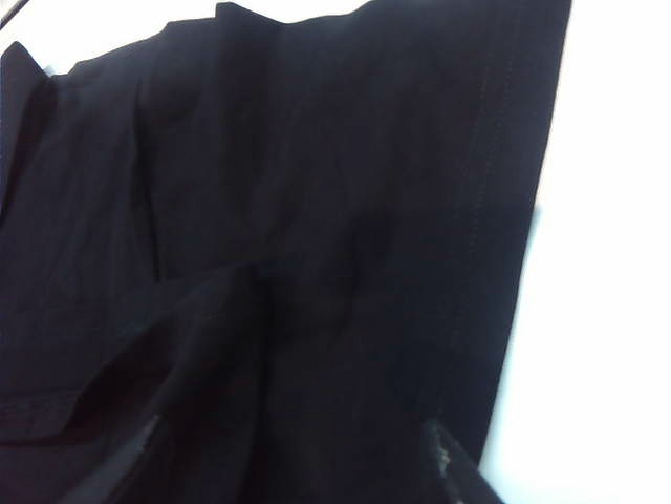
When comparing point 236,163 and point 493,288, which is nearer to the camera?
point 493,288

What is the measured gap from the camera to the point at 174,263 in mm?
219

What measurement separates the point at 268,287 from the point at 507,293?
0.09 m

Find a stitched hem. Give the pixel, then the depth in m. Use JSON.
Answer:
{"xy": [493, 210], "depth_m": 0.143}

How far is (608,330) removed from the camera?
0.12 m

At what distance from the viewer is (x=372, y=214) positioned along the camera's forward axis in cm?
16.4

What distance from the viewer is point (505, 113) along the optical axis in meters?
0.15

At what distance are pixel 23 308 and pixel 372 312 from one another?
225mm

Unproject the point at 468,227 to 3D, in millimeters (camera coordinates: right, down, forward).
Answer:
(39, -7, 146)

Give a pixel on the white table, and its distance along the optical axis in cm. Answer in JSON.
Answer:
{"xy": [608, 316], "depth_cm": 12.2}

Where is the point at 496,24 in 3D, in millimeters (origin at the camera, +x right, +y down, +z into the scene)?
(49, -72, 152)

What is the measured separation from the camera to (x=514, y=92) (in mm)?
145

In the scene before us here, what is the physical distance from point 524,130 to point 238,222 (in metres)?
0.12

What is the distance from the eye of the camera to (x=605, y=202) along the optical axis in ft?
0.42

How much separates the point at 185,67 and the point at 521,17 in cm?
15.9

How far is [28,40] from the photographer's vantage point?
372 mm

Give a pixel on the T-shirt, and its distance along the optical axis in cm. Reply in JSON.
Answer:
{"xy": [274, 232], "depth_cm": 18.8}

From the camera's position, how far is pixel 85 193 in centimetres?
27.2

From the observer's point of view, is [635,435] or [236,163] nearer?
[635,435]

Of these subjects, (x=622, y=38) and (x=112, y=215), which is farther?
(x=112, y=215)
